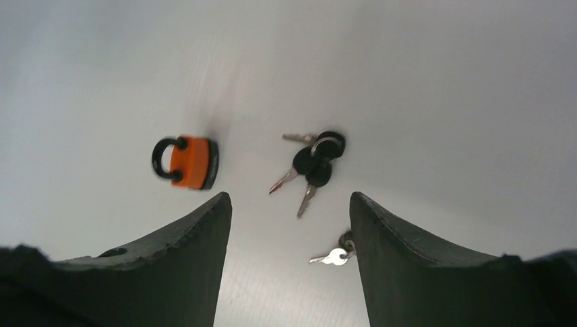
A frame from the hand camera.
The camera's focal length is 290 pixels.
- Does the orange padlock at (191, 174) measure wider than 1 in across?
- yes
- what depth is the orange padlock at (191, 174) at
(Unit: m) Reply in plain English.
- The distance between the lens and the orange padlock at (191, 174) is 0.233 m.
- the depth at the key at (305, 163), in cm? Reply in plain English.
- The key at (305, 163) lies at roughly 24.1 cm from the camera.
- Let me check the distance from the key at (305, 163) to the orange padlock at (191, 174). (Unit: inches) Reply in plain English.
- The 3D distance between the key at (305, 163) and the orange padlock at (191, 174) comes to 3.6 in.
